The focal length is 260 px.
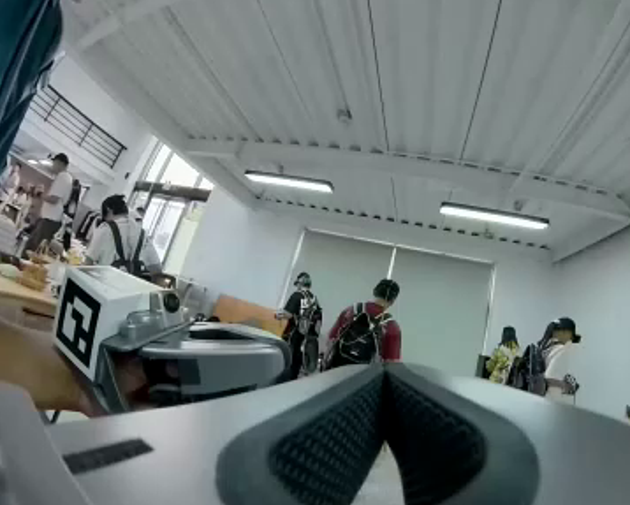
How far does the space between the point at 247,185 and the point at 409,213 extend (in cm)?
272.2

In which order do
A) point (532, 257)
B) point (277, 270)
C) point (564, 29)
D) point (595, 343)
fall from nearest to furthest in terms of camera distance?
1. point (564, 29)
2. point (595, 343)
3. point (532, 257)
4. point (277, 270)

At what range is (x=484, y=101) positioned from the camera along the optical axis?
143.9 centimetres

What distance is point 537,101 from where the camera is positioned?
3.992 feet

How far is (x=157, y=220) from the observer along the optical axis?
6.350 metres

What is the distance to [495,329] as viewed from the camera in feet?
11.209

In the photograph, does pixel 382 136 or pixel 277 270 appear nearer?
pixel 382 136

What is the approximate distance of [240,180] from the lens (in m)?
4.363

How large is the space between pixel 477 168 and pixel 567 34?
59.19 inches

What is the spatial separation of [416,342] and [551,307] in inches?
91.52

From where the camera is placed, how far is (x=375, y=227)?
442.2cm

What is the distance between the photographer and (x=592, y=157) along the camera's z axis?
1378 mm

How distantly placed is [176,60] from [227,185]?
2.364 metres

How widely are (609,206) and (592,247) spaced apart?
105.7cm

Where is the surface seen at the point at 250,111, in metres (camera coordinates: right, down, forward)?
(-0.676, -1.342, 2.449)

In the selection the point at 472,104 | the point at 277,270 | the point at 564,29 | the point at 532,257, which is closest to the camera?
the point at 564,29

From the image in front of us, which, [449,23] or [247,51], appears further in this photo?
[247,51]

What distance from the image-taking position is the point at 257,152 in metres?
3.067

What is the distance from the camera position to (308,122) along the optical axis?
7.788 feet

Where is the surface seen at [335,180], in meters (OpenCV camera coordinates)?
(0.243, -0.945, 3.416)

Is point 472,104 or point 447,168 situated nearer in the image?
point 472,104

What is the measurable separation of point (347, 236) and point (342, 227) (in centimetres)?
18.3

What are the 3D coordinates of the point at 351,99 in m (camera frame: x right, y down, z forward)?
(0.237, -1.218, 1.916)
